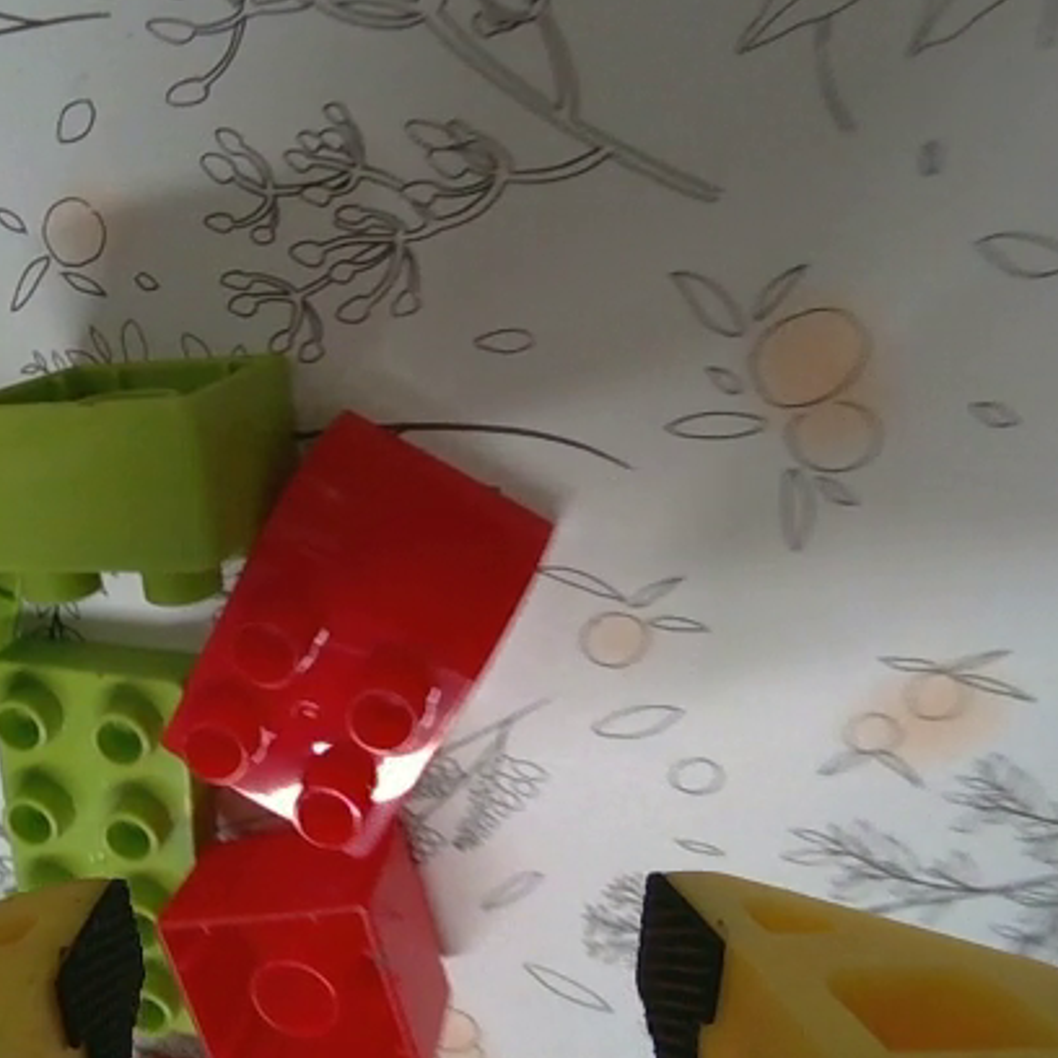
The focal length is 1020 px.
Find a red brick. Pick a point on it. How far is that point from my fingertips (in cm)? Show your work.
Where the fingertips would meet: pixel (391, 924), depth: about 9.3 cm
Red brick: pixel (307, 968), depth: about 13.4 cm
Forward = object depth - fingertip depth = 13.4 - 9.3 = 4.1 cm
Right of the fingertips: about -1.1 cm
Down from the fingertips: about 2.2 cm
Straight-line distance = sqrt(forward^2 + right^2 + down^2) = sqrt(4.1^2 + (-1.1)^2 + 2.2^2) = 4.8 cm
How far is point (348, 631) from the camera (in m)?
0.120
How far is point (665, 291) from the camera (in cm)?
11.9
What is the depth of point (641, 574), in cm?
13.0
